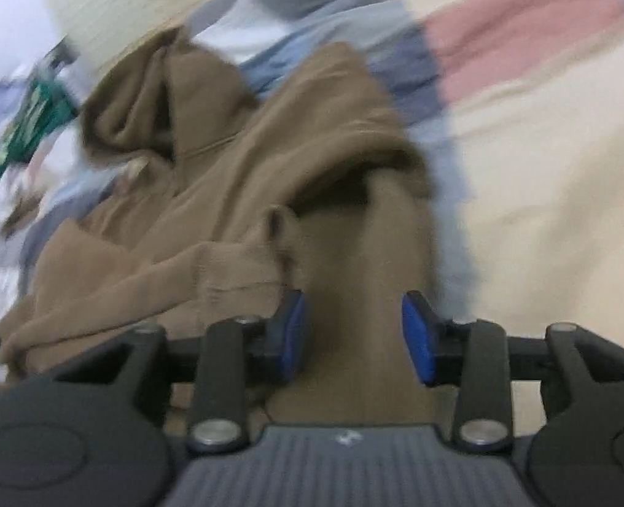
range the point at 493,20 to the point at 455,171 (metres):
0.224
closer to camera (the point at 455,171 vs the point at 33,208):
point at 455,171
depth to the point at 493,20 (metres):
0.428
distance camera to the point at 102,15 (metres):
1.109
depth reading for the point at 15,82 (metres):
1.263
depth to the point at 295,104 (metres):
0.389
